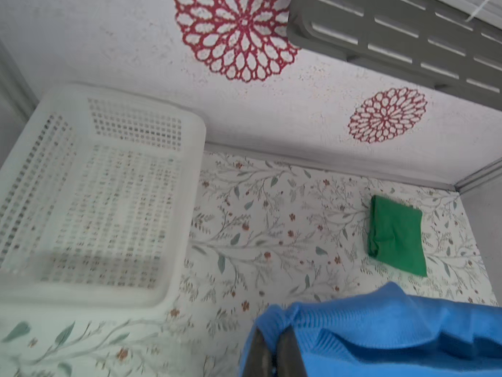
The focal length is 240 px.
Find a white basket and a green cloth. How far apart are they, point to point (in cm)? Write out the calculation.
White basket: at (75, 239), depth ≈ 42.9 cm
Green cloth: at (394, 241), depth ≈ 60.2 cm
Difference across the image ≈ 64.5 cm
Depth difference = 60.2 - 42.9 = 17.3 cm
Total distance = sqrt(difference across the image^2 + depth difference^2) = sqrt(64.5^2 + 17.3^2) = 66.8 cm
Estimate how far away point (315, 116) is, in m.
0.558
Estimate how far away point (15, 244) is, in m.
0.361
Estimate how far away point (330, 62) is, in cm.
44.2
